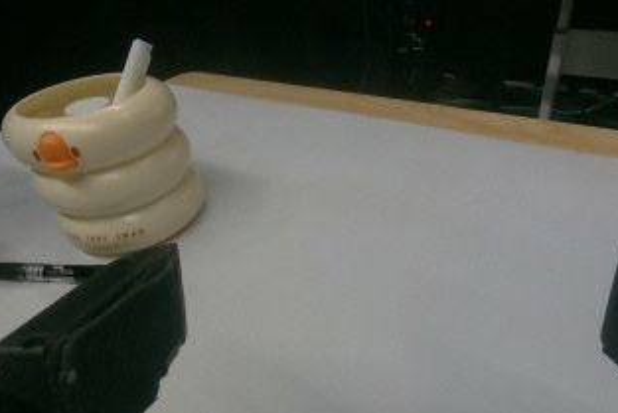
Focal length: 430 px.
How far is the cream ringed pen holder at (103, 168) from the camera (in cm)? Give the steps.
Actual size ≈ 9.2 cm
Edge pixels: (41, 197), (176, 127)
Apparent size = sqrt((176 - 41)^2 + (197 - 127)^2) = 152 px
Depth = focal length * actual size / apparent size = 430 * 9.2 / 152 = 26.0 cm
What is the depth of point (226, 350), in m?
0.227
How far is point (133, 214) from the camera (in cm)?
27.8
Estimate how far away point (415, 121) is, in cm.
47.2
